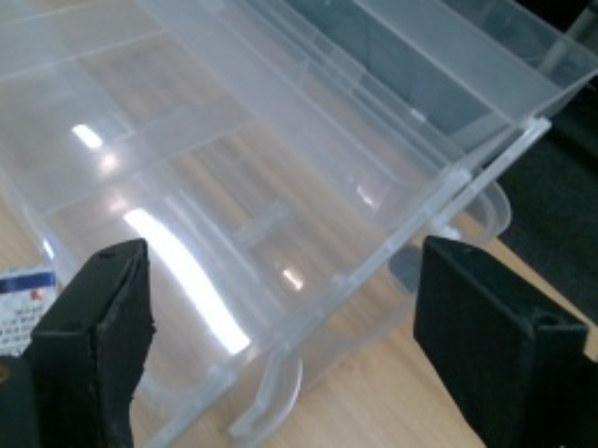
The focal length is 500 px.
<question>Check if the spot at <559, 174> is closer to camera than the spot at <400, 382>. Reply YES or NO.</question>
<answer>NO.</answer>
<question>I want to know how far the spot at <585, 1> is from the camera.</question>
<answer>I'd estimate 148.1 cm.</answer>
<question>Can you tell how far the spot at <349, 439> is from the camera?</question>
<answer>The depth is 28.9 cm.</answer>
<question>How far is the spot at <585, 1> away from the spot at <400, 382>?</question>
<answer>153.8 cm or so.</answer>
